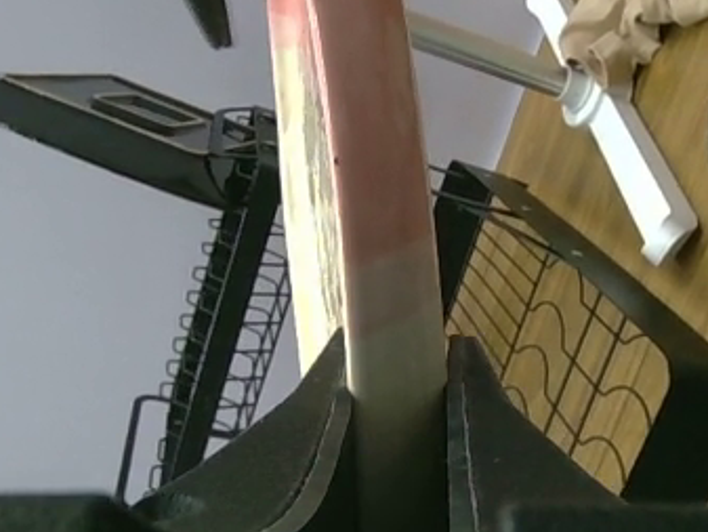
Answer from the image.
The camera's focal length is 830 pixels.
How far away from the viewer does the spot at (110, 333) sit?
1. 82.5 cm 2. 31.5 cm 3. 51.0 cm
1.
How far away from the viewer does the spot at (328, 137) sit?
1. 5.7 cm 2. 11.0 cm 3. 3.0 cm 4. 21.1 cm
2.
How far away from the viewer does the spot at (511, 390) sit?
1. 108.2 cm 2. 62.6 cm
2.
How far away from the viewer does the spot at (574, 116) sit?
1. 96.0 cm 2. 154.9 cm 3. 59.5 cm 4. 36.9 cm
3.
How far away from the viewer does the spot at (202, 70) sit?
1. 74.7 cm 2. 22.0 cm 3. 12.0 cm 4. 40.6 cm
1.
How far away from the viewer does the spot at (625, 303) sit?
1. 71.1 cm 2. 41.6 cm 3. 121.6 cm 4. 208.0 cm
2.
